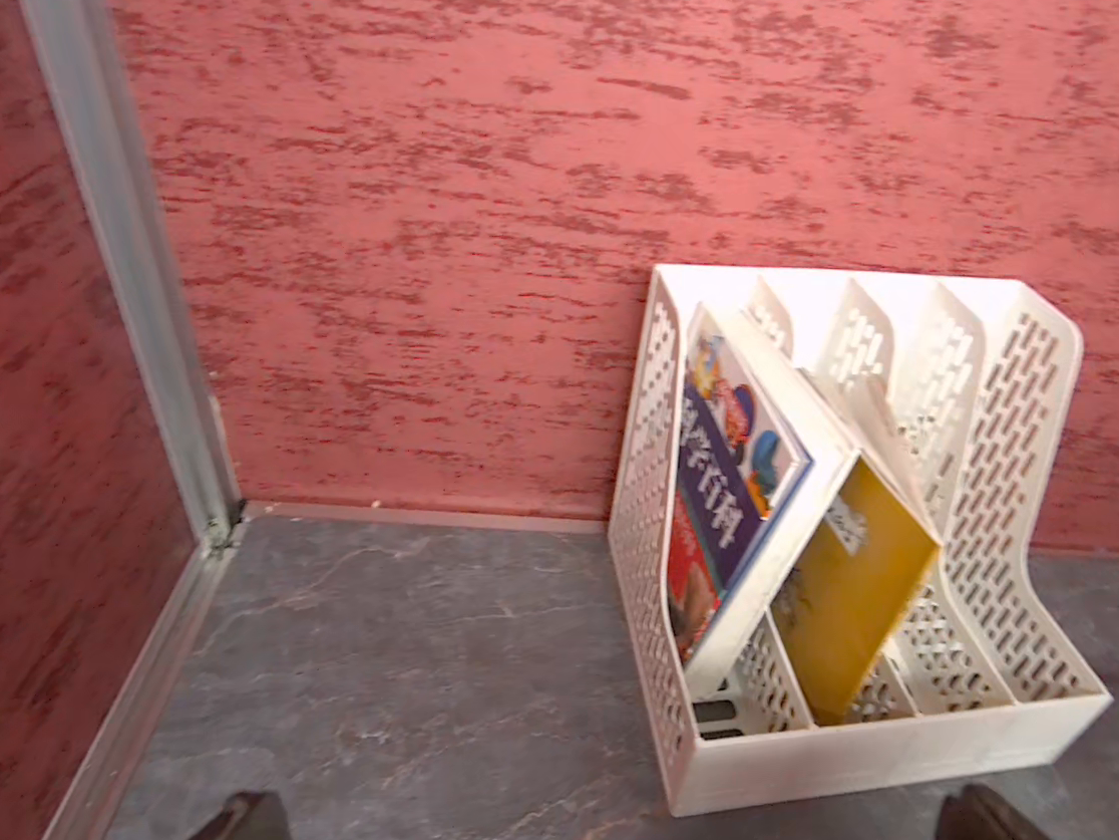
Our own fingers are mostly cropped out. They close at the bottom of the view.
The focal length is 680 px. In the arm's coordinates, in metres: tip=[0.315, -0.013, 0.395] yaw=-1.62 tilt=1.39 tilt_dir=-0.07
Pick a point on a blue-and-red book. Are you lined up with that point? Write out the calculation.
Blue-and-red book: at (730, 488)
Going straight down, the gripper lands: below the picture
Error right in the picture ≈ 0.107 m
Error up in the picture ≈ 0.301 m
Picture right, in the arm's axes = (cos(yaw), sin(yaw)) = (cos(-1.62), sin(-1.62)) = (-0.049, -0.999)
Picture up, in the arm's axes = (-sin(yaw), cos(yaw)) = (0.999, -0.049)
Move = error right * picture right + error up * picture up = 0.107 * (-0.049, -0.999) + 0.301 * (0.999, -0.049) = (0.295, -0.122) m
Goal = tip + move = (0.315, -0.013) + (0.295, -0.122) = (0.610, -0.135) m
Distance to move = sqrt(0.295^2 + (-0.122)^2) = 0.319 m
Lined up (within 0.02 m)? 0.319 >= 0.02, so no
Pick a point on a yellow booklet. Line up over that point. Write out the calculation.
Yellow booklet: at (845, 611)
Going straight down, the gripper lands: below the picture
Error right in the picture ≈ 0.192 m
Error up in the picture ≈ 0.252 m
Picture right, in the arm's axes = (cos(yaw), sin(yaw)) = (cos(-1.62), sin(-1.62)) = (-0.049, -0.999)
Picture up, in the arm's axes = (-sin(yaw), cos(yaw)) = (0.999, -0.049)
Move = error right * picture right + error up * picture up = 0.192 * (-0.049, -0.999) + 0.252 * (0.999, -0.049) = (0.242, -0.204) m
Goal = tip + move = (0.315, -0.013) + (0.242, -0.204) = (0.557, -0.217) m
Distance to move = sqrt(0.242^2 + (-0.204)^2) = 0.317 m
Already lined up (within 0.02 m)? 0.317 >= 0.02, so no
